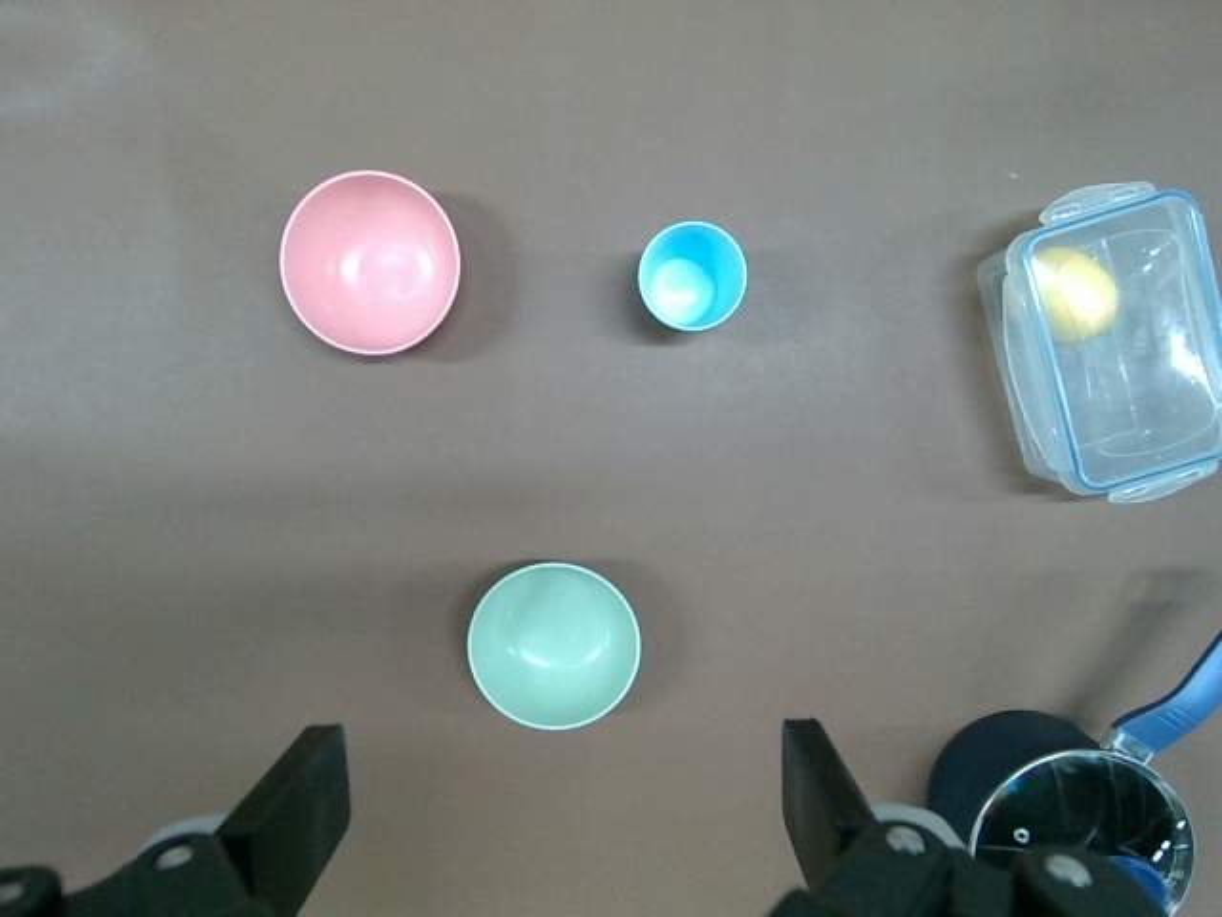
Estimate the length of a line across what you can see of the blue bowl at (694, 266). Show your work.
Actual size ≈ 8.4 cm
Edges: (692, 222), (692, 329)
Size in pixels = 329 − 222 = 107 px
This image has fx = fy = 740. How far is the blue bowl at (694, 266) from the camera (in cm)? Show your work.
Distance from the camera = focal length × actual size / size in pixels = 740 × 8.4 / 107 = 58.1 cm
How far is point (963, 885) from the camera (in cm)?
9.9
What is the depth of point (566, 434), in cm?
61.4
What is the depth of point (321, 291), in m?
0.571
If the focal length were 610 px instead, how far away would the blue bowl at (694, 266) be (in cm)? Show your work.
Distance from the camera = focal length × actual size / size in pixels = 610 × 8.4 / 107 = 47.9 cm
